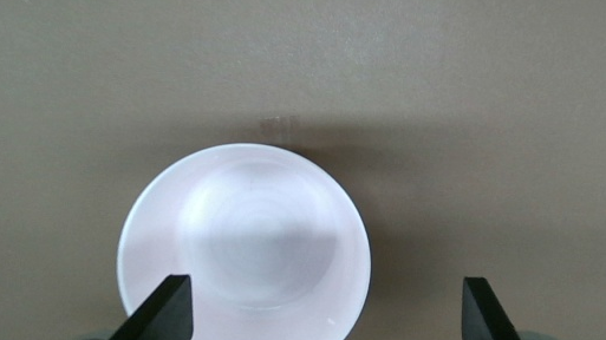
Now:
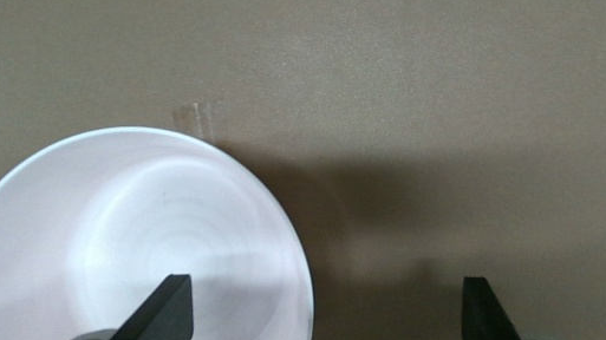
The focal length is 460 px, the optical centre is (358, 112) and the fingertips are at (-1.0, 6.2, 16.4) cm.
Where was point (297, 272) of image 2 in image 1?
[350, 236]
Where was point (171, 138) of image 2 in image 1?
[259, 149]
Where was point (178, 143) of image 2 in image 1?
[264, 151]
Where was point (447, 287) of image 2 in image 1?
[456, 240]
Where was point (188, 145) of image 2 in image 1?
[271, 153]
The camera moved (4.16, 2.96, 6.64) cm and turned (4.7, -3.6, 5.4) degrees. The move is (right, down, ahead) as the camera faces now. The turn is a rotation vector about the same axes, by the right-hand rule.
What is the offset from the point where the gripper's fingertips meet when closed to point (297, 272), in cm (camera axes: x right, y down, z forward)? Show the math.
Same point in image 1: (350, 236)
Lens distortion: small
Without the rotation = (350, 236) rotated by (-4.7, 3.6, -5.4) degrees = (393, 277)
Parallax in x = 393 - 297 = 96 px
Pixels from centre = 393 - 358 = 35 px
Depth = (focal length * move right - pixels from centre * move ahead) / parallax = (460 * 4.16 - 35 * 6.64) / 96 = (1913.6 - 232.4) / 96 = 1681.2 / 96 = 17.5 cm
Right of the camera = (x - centre x) * depth / focal length = (297 - 358) * 17.5 / 460 = -2.3 cm
Down from the camera = (y - centre y) * depth / focal length = (272 - 112) * 17.5 / 460 = 6.1 cm
Offset = (right, down, depth) - fingertips = (-2.3, 6.1, 17.5) - (-1.0, 6.2, 16.4) = (-1.3, -0.1, 1.1) cm
Would closing now pinch that exact spot? maybe
